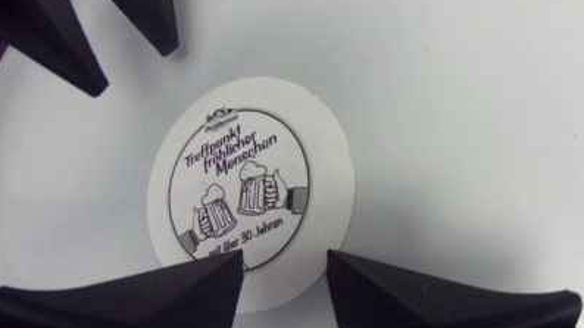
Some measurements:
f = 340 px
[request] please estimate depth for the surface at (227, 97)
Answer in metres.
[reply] Depth: 0.150 metres.
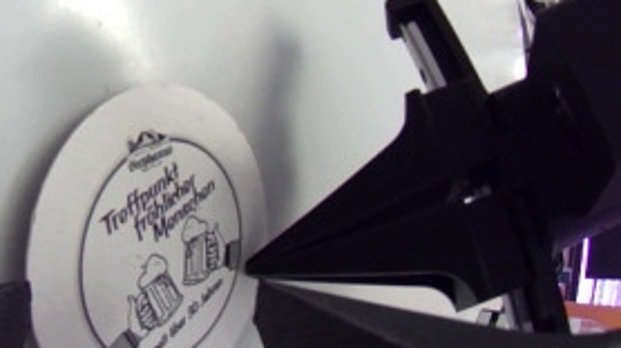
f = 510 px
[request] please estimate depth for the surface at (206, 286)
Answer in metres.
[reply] Depth: 0.160 metres.
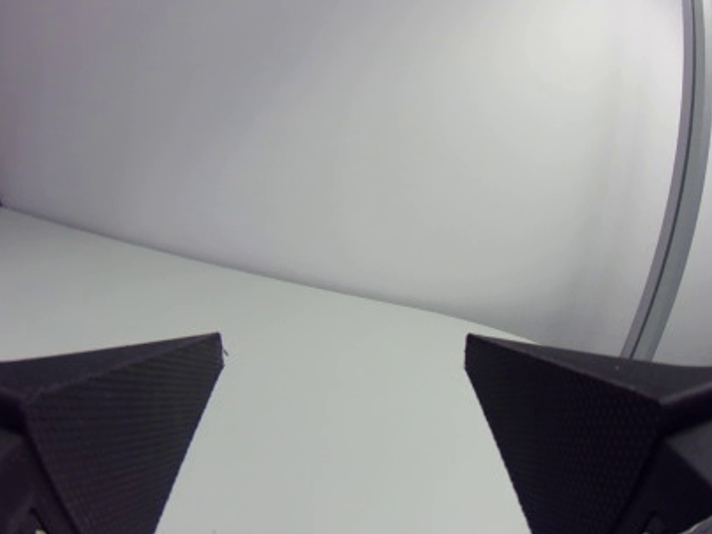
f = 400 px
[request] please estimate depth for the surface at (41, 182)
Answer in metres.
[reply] Depth: 0.762 metres.
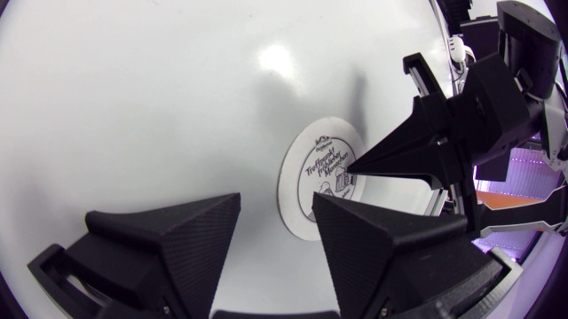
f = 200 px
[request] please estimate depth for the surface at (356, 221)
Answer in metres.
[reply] Depth: 0.072 metres.
